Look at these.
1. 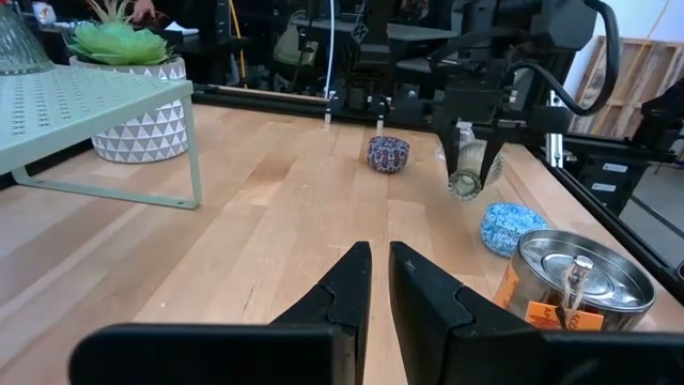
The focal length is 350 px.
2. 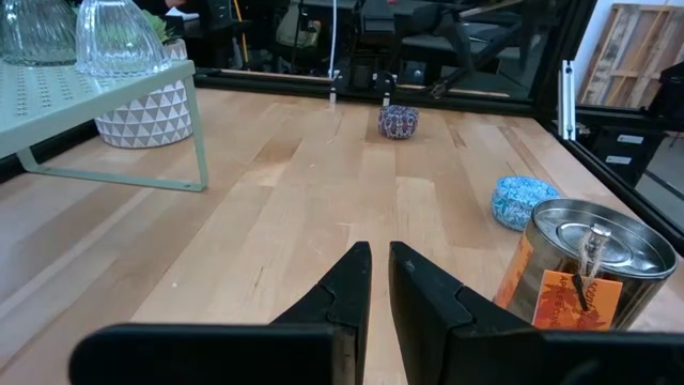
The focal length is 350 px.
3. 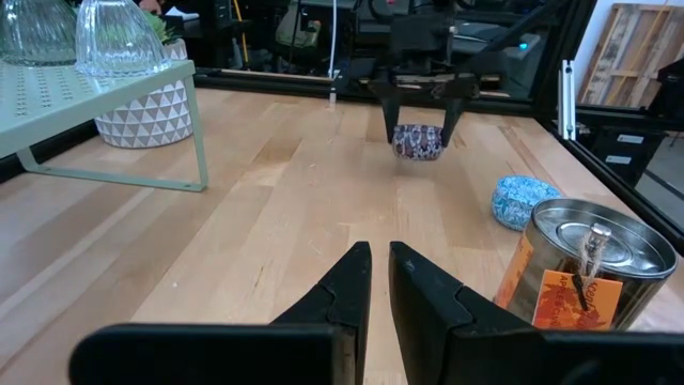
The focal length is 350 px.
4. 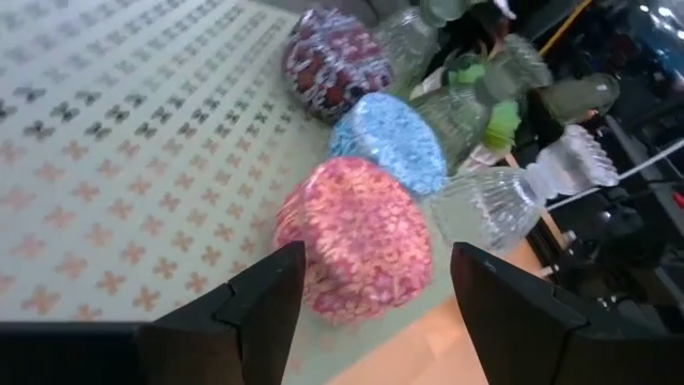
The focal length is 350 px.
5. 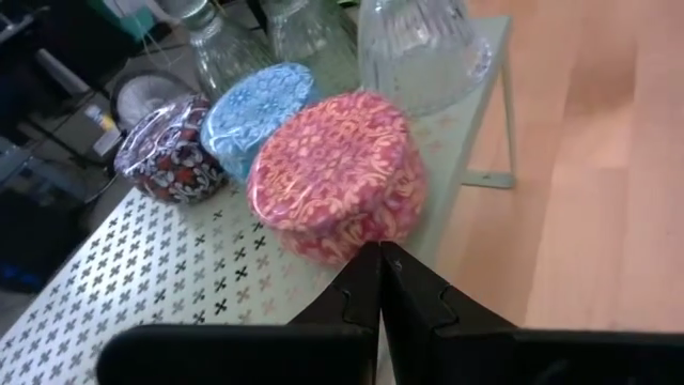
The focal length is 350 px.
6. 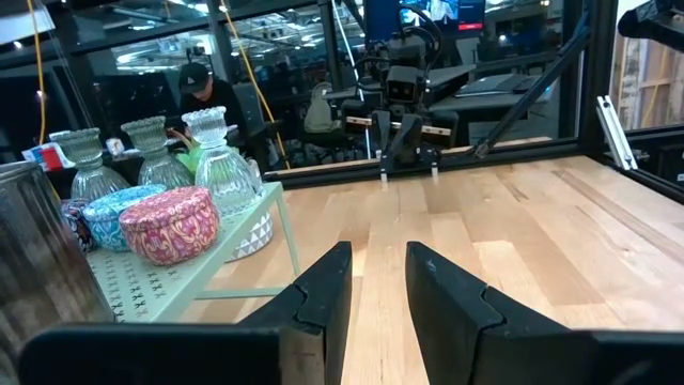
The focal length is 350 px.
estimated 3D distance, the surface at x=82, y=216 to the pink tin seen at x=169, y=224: 10.6 cm
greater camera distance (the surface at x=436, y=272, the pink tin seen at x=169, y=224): the pink tin seen at x=169, y=224
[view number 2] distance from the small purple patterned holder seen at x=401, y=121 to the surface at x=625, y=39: 386.1 cm
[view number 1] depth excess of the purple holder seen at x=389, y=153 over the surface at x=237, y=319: 24.1 cm
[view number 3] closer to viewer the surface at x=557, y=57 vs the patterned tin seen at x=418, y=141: the patterned tin seen at x=418, y=141
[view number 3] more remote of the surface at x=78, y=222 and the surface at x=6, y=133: the surface at x=78, y=222
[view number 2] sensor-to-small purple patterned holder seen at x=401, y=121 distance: 52.8 cm
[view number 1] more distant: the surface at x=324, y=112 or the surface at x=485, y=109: the surface at x=324, y=112
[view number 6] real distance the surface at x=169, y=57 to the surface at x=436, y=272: 367.4 cm
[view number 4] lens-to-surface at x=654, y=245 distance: 54.3 cm
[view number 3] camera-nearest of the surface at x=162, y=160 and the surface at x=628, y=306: the surface at x=628, y=306
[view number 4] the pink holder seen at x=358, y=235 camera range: 12.8 cm
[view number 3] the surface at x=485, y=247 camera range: 34.0 cm
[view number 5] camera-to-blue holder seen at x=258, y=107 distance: 16.1 cm
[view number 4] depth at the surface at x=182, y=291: 12.1 cm
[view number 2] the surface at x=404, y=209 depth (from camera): 38.9 cm
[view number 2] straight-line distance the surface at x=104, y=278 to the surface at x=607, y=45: 422.1 cm
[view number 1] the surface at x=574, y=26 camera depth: 30.2 cm
